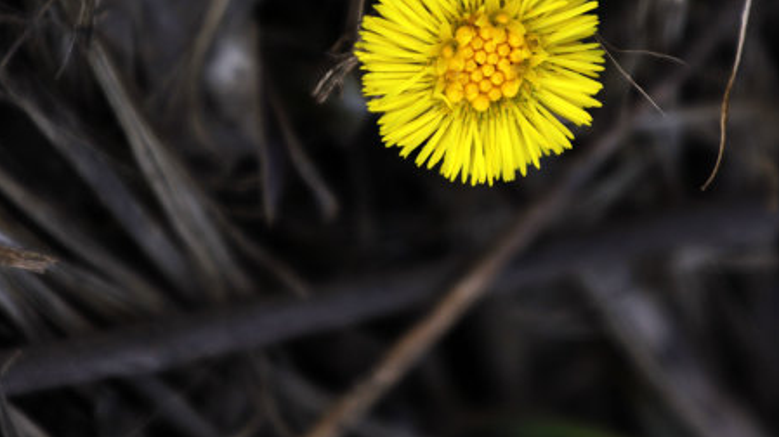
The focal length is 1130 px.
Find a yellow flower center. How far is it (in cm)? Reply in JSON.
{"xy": [483, 59], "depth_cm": 10.7}
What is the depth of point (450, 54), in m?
0.109
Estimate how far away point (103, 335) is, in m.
0.133
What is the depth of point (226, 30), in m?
0.142
